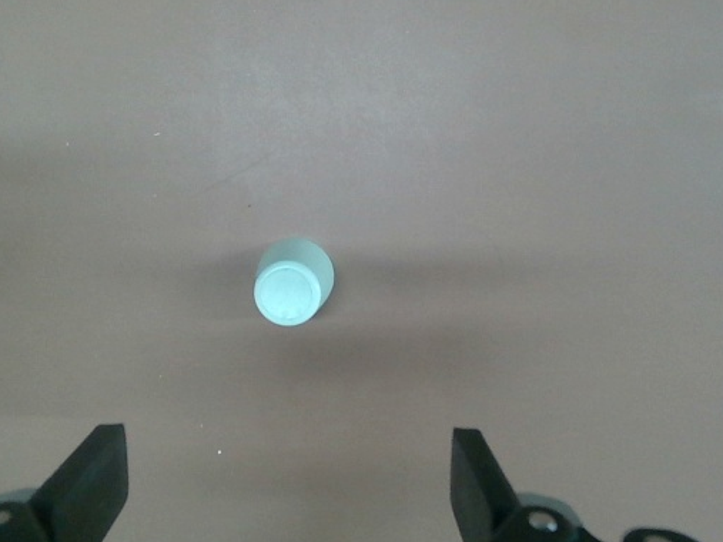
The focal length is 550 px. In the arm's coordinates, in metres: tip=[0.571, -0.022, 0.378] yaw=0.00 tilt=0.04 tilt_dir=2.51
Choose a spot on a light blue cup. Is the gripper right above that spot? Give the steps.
Light blue cup: pixel (294, 281)
Going straight down, the gripper lands at: (328, 268)
Error right in the image ≈ -0.027 m
Error up in the image ≈ -0.002 m
Image right, in the arm's axes = (cos(yaw), sin(yaw)) = (cos(0.00), sin(0.00)) = (1.000, 0.000)
Image up, in the arm's axes = (-sin(yaw), cos(yaw)) = (0.000, 1.000)
Move = error right × image right + error up × image up = -0.027 × (1.000, 0.000) + (-0.002) × (0.000, 1.000) = (-0.027, -0.002) m
Target = tip + move = (0.571, -0.022) + (-0.027, -0.002) = (0.544, -0.024) m
Length of the move = √((-0.027)² + (-0.002)²) = 0.027 m
Lined up (within 0.02 m)? 0.027 ≥ 0.02, so no
